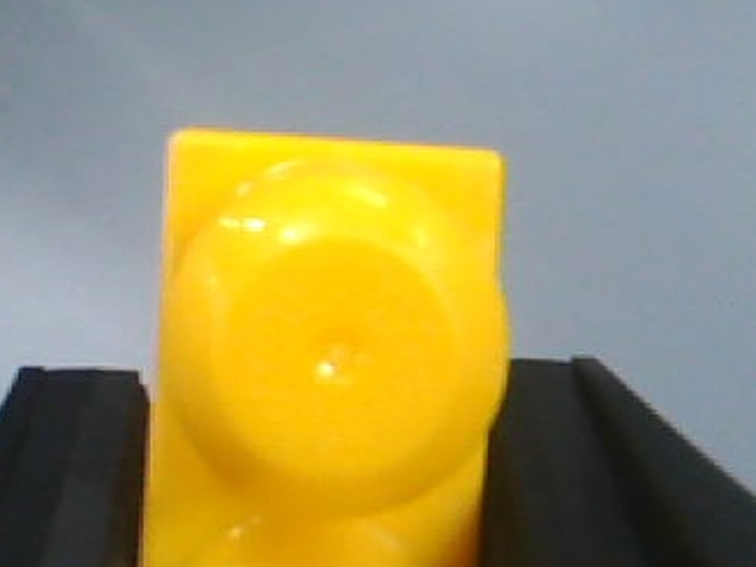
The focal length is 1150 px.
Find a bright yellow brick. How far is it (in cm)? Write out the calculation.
Location: (331, 341)
Edges: (148, 430), (487, 454)
Span in pixels = √((487 - 148)² + (454 - 430)²) = 340 px
Actual span ≈ 3.2 cm
Distance = focal length × actual span / span in pixels = 1150 × 3.2 / 340 = 10.8 cm
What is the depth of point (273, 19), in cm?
131.2
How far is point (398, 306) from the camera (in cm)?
9.9
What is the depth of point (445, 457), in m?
0.102
